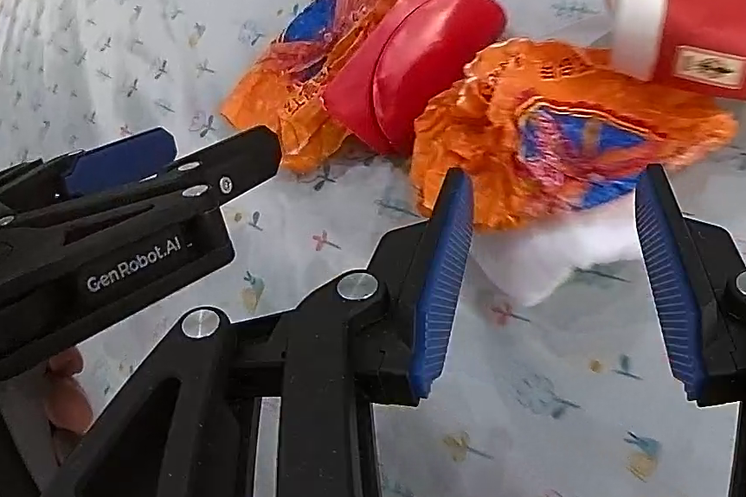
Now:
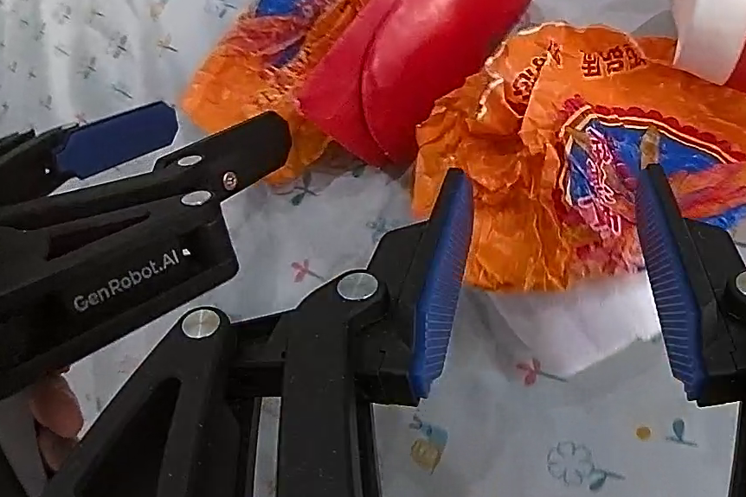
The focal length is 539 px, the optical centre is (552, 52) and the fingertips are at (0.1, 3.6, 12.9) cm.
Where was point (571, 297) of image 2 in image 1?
[526, 235]
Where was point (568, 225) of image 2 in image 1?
[522, 178]
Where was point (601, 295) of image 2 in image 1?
[548, 232]
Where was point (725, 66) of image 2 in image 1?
[646, 65]
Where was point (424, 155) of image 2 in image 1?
[419, 140]
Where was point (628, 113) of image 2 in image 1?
[576, 106]
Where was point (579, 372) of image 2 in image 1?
[537, 305]
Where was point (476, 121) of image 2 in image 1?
[456, 108]
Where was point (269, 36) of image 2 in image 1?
[296, 57]
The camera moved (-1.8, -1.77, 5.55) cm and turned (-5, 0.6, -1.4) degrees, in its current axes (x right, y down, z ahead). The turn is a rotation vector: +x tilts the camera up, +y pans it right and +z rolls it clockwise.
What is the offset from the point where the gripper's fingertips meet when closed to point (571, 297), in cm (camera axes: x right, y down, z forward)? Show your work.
In image 1: (526, 235)
Lens distortion: too large to triangulate
Depth by eye ≈ 13.9 cm
Right of the camera ≈ 0.5 cm
Down from the camera ≈ 6.8 cm
From the fingertips = (right, down, depth) - fingertips = (0.5, 6.8, 13.9) - (0.1, 3.6, 12.9) = (0.4, 3.2, 1.0) cm
Between the fingers? no
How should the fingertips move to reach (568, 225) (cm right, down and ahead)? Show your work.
In image 1: (522, 178)
Lens distortion: small
Without the rotation = (522, 178) rotated by (5, -0.6, 1.4) degrees = (514, 129)
Parallax in y = 129 - 225 = -96 px
Pixels from centre = 129 - 52 = 77 px
Depth = (focal length × move down - pixels from centre × move ahead) / parallax = (539 × (-1.77) - 77 × 5.55) / (-96) = (-954.03 - 427.35) / (-96) = -1381.38 / (-96) = 14.4 cm
Right of the camera ≈ 0.5 cm
Down from the camera ≈ 4.8 cm
From the fingertips = (right, down, depth) - fingertips = (0.5, 4.8, 14.4) - (0.1, 3.6, 12.9) = (0.4, 1.2, 1.5) cm
Between the fingers? maybe
